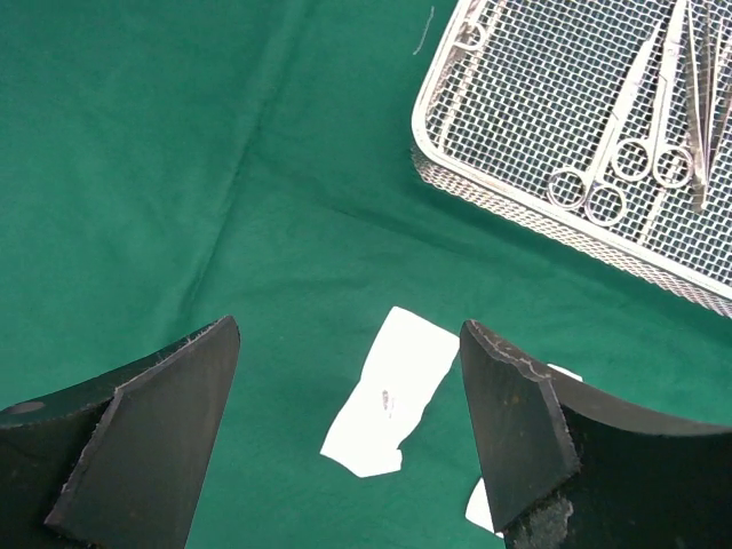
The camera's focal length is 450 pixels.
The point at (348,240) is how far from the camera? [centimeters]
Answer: 30.3
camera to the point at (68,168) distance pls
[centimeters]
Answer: 31.2
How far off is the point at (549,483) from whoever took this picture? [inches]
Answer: 3.0
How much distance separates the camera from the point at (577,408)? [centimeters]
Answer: 7.5
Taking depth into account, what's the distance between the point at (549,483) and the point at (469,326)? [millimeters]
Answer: 67
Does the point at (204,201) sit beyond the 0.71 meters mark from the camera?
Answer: No
